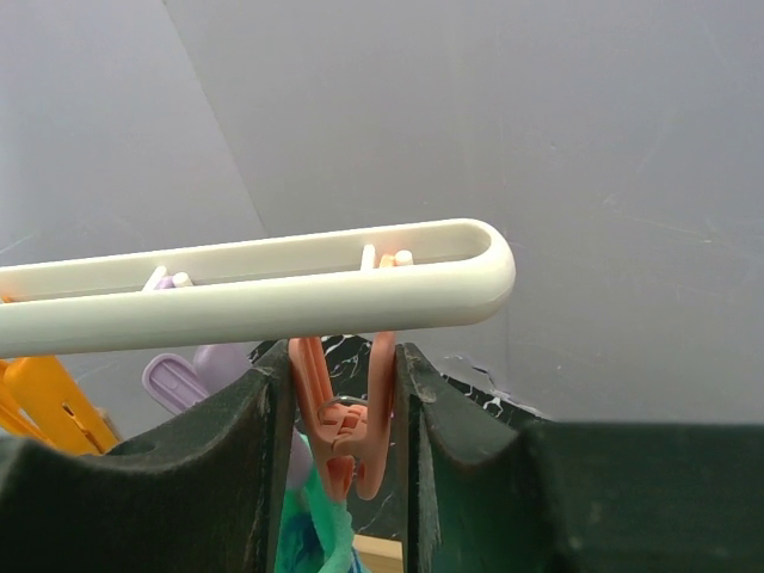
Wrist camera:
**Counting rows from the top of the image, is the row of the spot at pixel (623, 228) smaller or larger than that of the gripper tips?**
smaller

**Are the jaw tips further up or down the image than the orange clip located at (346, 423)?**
up

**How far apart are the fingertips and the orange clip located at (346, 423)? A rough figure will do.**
2 centimeters

